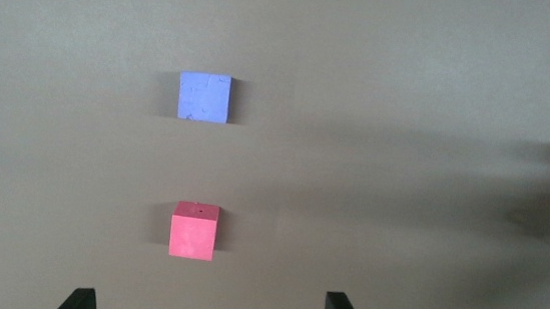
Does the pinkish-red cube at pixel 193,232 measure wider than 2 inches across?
yes
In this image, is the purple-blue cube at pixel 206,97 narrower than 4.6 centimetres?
no
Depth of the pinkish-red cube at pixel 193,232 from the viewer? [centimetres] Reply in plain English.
The pinkish-red cube at pixel 193,232 appears at a camera distance of 52 centimetres.
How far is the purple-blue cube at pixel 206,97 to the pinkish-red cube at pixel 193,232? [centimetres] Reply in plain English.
A string stretched from the purple-blue cube at pixel 206,97 to the pinkish-red cube at pixel 193,232 would measure 18 centimetres.
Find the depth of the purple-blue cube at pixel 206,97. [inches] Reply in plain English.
From the viewpoint of this photo, the purple-blue cube at pixel 206,97 is 19 inches away.
